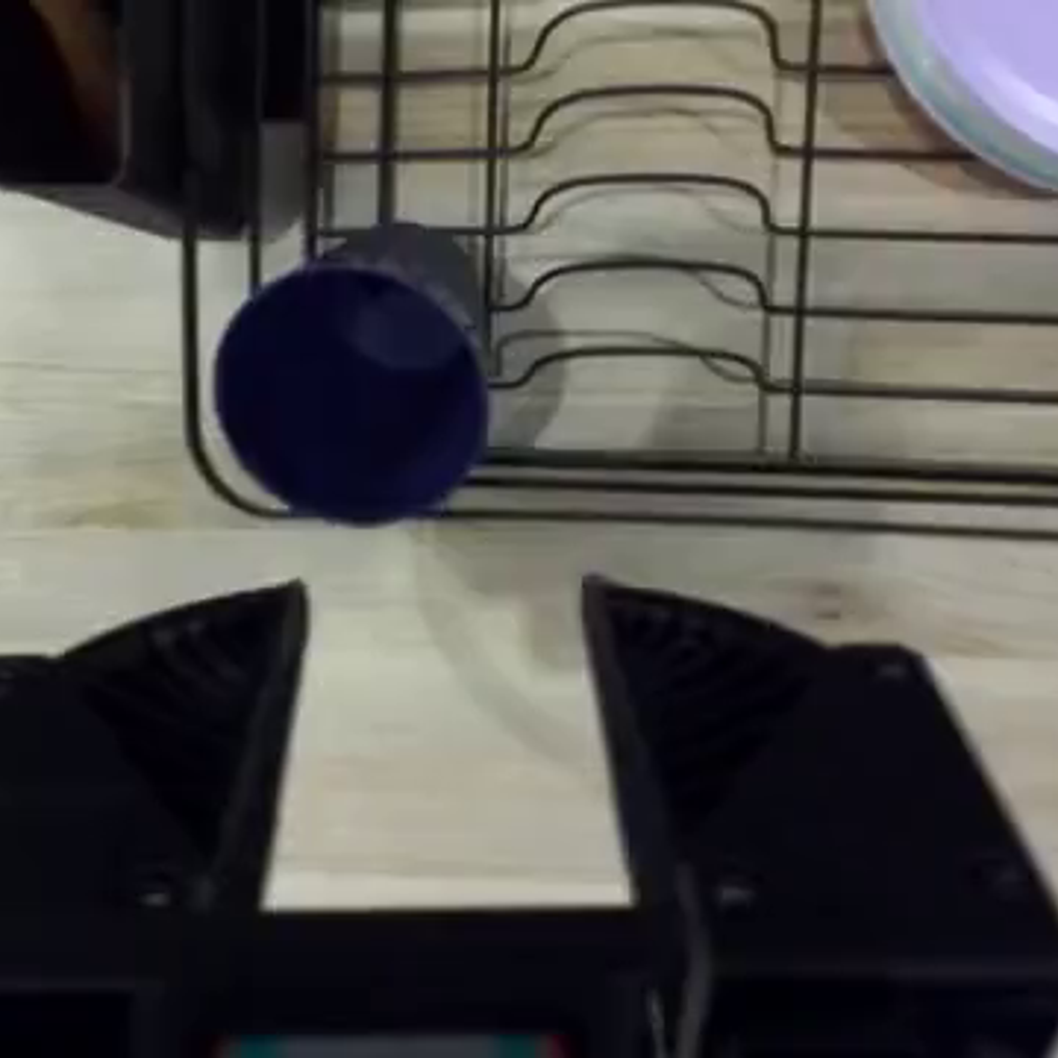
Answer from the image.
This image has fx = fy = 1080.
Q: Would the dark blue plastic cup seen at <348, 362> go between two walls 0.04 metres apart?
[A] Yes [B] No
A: [B]
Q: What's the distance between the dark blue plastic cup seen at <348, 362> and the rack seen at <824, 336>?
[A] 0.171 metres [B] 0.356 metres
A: [A]
